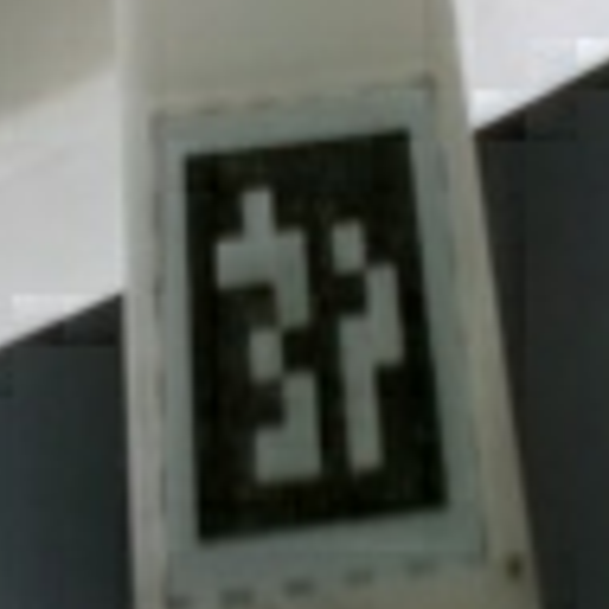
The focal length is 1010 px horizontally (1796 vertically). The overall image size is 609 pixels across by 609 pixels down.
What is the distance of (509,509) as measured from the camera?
0.080 metres

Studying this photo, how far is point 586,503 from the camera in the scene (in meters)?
0.270

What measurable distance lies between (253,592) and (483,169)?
0.439ft

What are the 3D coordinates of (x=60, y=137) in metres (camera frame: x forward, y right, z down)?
(0.141, -0.034, -0.013)

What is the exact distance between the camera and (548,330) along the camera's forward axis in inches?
9.07

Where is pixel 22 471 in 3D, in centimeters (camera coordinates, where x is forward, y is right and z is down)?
(23.1, -6.5, 2.2)

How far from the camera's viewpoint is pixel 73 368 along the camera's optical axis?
215 mm

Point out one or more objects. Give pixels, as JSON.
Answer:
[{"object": "leg", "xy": [323, 336]}]

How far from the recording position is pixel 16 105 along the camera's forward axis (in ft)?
0.455

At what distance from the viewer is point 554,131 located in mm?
199

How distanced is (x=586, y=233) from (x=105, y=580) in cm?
12.8

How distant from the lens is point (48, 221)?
0.489 feet

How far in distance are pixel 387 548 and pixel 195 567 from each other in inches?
0.59

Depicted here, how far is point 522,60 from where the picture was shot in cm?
14.6
